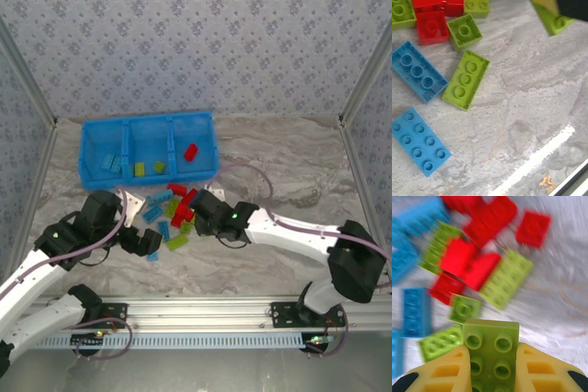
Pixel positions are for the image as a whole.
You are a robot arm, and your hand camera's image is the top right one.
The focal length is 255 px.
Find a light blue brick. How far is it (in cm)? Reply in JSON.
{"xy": [420, 141], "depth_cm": 24.8}
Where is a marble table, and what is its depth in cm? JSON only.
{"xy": [549, 98], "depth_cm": 31.1}
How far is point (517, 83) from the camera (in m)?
0.307
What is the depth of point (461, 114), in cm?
28.3
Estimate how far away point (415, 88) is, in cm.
25.8
